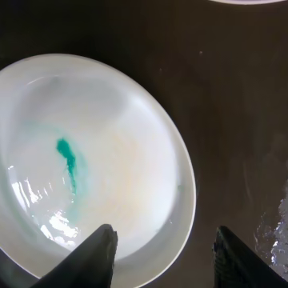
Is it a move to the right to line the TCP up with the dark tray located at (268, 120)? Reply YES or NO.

YES

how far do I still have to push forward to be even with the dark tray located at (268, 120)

9 cm or so.

